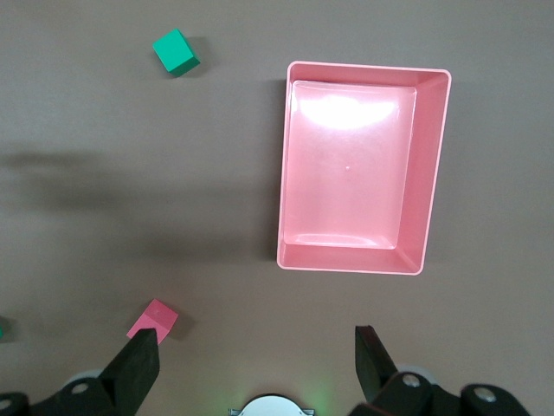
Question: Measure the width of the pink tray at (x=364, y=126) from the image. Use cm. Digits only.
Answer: 25.2

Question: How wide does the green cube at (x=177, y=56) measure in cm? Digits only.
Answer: 5.1

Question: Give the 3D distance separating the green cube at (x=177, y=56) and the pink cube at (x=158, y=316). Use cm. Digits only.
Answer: 45.4

